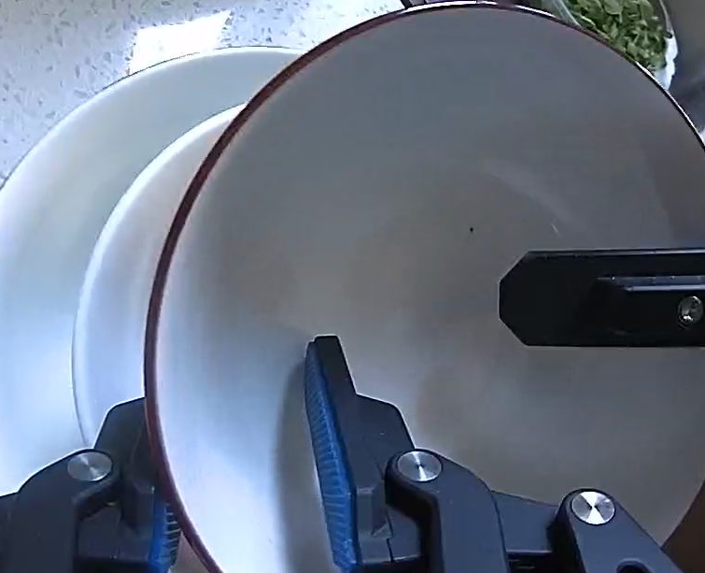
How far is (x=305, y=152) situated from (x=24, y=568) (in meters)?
0.09

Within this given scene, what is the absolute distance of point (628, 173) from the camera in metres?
0.14

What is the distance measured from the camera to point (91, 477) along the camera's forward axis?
2.92 inches

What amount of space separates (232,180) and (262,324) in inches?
1.29

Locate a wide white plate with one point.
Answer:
(24,265)

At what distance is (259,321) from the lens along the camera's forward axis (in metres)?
0.12

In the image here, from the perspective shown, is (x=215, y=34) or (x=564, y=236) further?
(x=215, y=34)

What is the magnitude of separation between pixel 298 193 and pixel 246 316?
26 millimetres

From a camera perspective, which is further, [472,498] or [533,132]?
[533,132]

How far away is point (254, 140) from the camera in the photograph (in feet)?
0.32

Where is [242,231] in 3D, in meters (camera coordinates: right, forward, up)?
(-0.020, 0.105, 0.010)

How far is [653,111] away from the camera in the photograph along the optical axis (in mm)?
128

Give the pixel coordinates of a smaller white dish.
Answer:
(127,304)

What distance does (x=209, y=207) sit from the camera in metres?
0.09

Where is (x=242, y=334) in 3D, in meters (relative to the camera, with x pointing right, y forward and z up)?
(-0.021, 0.112, -0.009)

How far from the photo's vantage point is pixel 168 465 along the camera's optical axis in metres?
0.08

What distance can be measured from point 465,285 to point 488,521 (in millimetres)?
82

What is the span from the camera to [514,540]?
0.08m

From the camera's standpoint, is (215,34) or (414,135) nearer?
(414,135)
